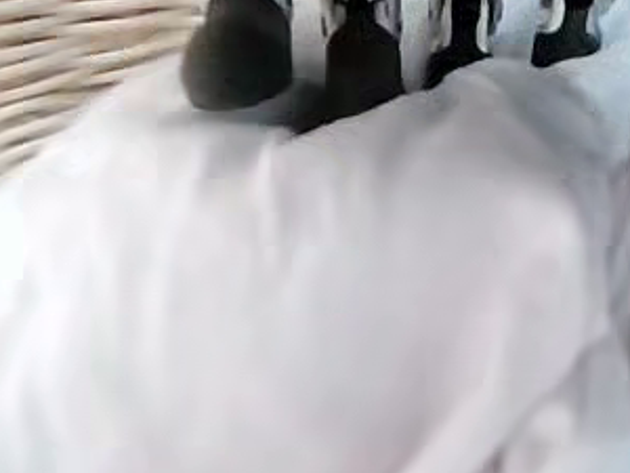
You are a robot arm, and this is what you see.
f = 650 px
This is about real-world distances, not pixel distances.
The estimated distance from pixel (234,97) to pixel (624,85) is 8.2 cm.
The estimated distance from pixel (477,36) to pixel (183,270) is 8.7 cm.
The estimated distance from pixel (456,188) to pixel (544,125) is 2.1 cm.
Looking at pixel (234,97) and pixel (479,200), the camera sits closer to pixel (479,200).
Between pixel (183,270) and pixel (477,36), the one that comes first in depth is pixel (183,270).
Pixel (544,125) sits 10.4 cm from the camera.
